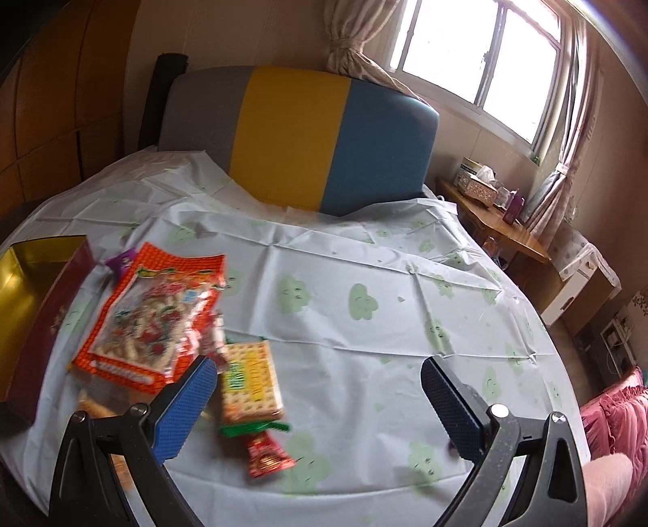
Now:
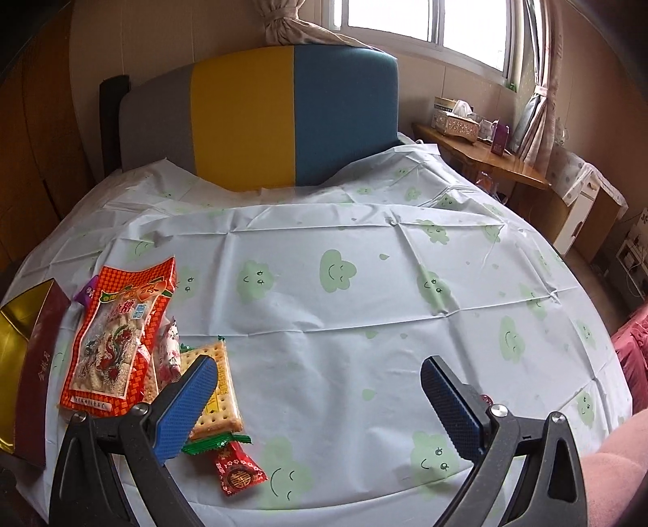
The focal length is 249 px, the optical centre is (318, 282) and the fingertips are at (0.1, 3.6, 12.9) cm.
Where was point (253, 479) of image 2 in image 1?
[280, 464]
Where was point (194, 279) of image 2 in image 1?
[236, 279]
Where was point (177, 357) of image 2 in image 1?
[224, 347]
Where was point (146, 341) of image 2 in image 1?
[196, 326]
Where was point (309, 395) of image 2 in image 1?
[332, 400]
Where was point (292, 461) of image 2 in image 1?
[313, 453]
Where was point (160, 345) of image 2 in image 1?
[203, 332]
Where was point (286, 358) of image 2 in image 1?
[316, 366]
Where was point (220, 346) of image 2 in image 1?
[264, 345]
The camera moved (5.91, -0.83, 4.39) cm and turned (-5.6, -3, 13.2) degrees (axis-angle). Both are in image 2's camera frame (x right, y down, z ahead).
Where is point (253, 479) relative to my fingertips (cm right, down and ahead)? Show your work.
In image 1: (280, 464)
Lens distortion: too large to triangulate
Depth ≈ 13.6 cm
Right of the camera ≈ -4.8 cm
Down from the camera ≈ 14.5 cm
From the fingertips = (right, down, depth) - fingertips = (-4.8, 14.5, 13.6) - (0.1, 3.6, 12.9) = (-4.9, 10.9, 0.7) cm
Between the fingers? no
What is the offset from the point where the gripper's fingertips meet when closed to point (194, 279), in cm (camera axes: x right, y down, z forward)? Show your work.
In image 1: (236, 279)
Lens distortion: too large to triangulate
Depth ≈ 28.3 cm
Right of the camera ≈ -15.4 cm
Down from the camera ≈ -0.4 cm
From the fingertips = (right, down, depth) - fingertips = (-15.4, -0.4, 28.3) - (0.1, 3.6, 12.9) = (-15.5, -4.0, 15.4) cm
Between the fingers? no
